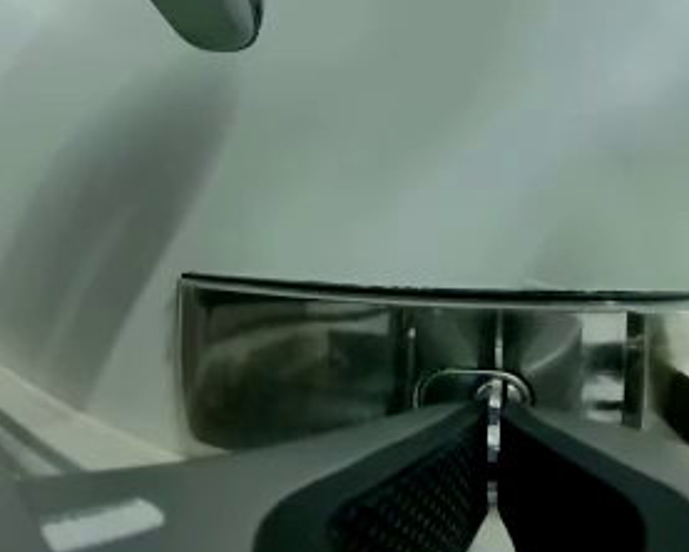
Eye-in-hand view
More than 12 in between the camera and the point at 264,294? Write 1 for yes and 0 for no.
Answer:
0
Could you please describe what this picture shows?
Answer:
The picture shows a close view of a pale, smooth surface with a shiny metal fixture, in front of which are a gripper's dark fingers, while a rounded object is partly visible at the top edge.
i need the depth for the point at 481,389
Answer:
roughly 4.5 in
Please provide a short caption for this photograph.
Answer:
A gripper is positioned before a shiny metal fixture on a pale, smooth surface.
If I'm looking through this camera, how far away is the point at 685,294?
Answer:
roughly 3.8 in
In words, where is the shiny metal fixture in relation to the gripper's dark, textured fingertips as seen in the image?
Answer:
Just above them
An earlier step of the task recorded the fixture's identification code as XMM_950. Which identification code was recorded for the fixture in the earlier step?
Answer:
The recorded identification code was XMM_950.
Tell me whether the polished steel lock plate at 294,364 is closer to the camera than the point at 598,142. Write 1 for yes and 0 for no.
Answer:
0
